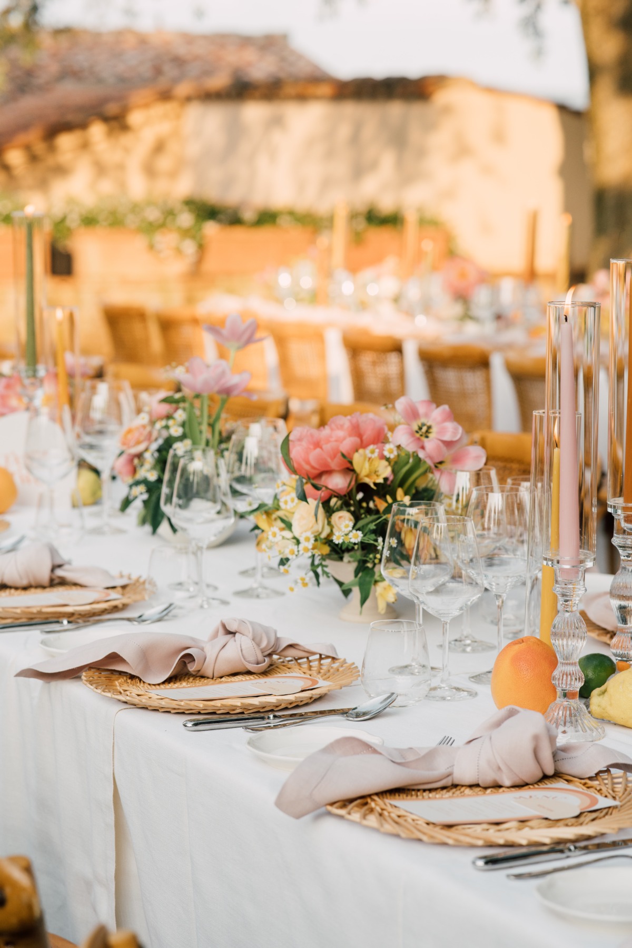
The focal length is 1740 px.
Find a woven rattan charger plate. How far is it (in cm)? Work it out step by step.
Position in the image: (226, 704)
Endpoints: (89, 687), (354, 680)
Size in the image = sqrt((354 - 89)^2 + (687 - 680)^2) = 265 px
Physical size: about 31.6 cm
Distance = focal length * physical size / size in the image = 1740 * 31.6 / 265 = 207.5 cm
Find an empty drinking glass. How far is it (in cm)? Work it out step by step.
Position in the image: (500, 545)
Endpoints: (487, 683), (502, 486)
Size in the image = sqrt((502 - 487)^2 + (683 - 486)^2) = 198 px
Physical size: about 25.5 cm
Distance = focal length * physical size / size in the image = 1740 * 25.5 / 198 = 224.1 cm
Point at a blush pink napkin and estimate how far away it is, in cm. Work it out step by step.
Position in the image: (180, 653)
Endpoints: (15, 676), (331, 644)
Size in the image = sqrt((331 - 15)^2 + (676 - 644)^2) = 318 px
Physical size: about 38.6 cm
Distance = focal length * physical size / size in the image = 1740 * 38.6 / 318 = 211.2 cm
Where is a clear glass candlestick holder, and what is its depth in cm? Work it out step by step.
Position in the image: (568, 659)
Endpoints: (565, 562), (573, 742)
Size in the image = sqrt((573 - 565)^2 + (742 - 562)^2) = 180 px
Physical size: about 20.0 cm
Distance = focal length * physical size / size in the image = 1740 * 20.0 / 180 = 193.3 cm
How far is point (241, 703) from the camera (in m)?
1.994
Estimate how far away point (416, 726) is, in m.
1.990
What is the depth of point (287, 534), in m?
2.425
